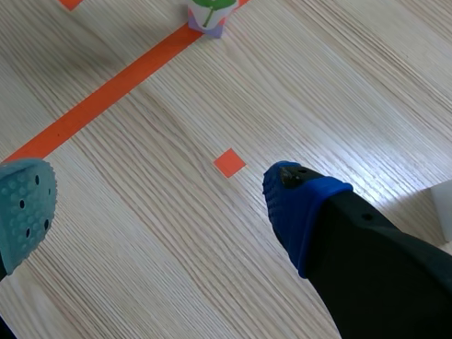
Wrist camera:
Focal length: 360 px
narrower than 0.051m, the small orange square? True or false?
true
Camera distance of the small orange square, in meters? A rough figure will do. Leave out the unit.
0.31
